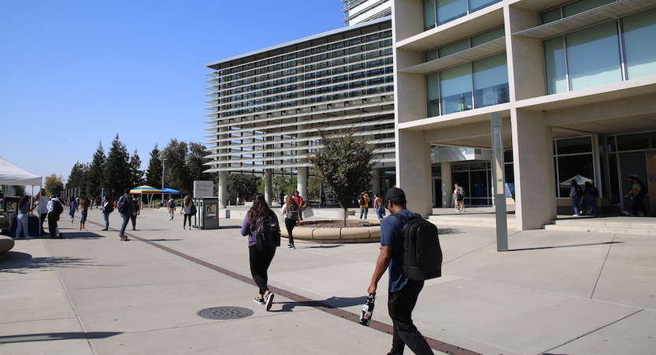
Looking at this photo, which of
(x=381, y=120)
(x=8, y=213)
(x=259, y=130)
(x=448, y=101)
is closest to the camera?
(x=8, y=213)

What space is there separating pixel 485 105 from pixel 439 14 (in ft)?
17.0

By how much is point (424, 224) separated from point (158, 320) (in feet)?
11.9

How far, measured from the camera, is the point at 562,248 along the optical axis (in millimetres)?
10133

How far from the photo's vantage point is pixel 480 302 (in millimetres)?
5777

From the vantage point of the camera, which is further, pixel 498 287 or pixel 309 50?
pixel 309 50

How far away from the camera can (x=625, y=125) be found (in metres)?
16.5

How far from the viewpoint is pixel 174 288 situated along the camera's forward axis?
6699 millimetres

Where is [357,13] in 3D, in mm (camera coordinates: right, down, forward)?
(5102, -28611, 69875)

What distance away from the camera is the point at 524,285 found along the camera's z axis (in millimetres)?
6742

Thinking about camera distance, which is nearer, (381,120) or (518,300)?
(518,300)

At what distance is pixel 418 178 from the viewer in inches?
774

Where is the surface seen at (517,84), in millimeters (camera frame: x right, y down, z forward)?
(7048, -3436, 14820)

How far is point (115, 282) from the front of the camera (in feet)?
23.3

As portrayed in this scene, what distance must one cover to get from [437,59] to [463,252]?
10657mm

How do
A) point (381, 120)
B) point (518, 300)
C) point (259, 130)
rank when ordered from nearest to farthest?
point (518, 300) < point (381, 120) < point (259, 130)

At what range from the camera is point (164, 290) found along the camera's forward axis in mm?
6512

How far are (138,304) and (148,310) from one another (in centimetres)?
41

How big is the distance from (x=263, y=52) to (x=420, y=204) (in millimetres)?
41976

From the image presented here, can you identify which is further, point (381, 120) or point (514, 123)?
point (381, 120)

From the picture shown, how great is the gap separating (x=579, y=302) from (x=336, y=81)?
45337 millimetres

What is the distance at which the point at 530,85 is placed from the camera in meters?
15.0

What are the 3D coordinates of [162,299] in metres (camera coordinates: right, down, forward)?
(-2.47, 1.82, 5.96)
